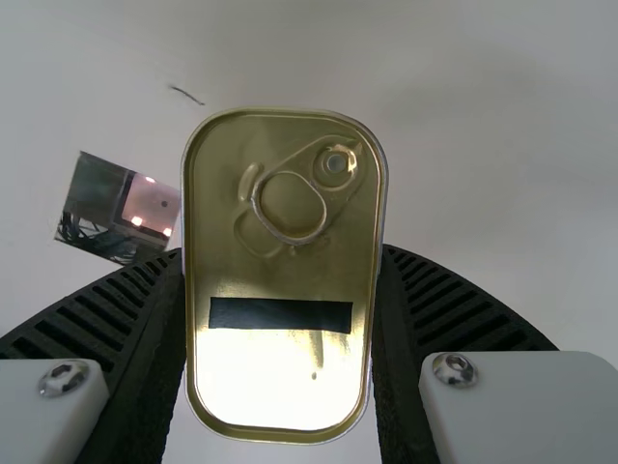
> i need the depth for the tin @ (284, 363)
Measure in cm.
10.7cm
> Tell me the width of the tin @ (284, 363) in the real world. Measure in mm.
53mm
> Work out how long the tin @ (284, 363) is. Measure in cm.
9.4cm
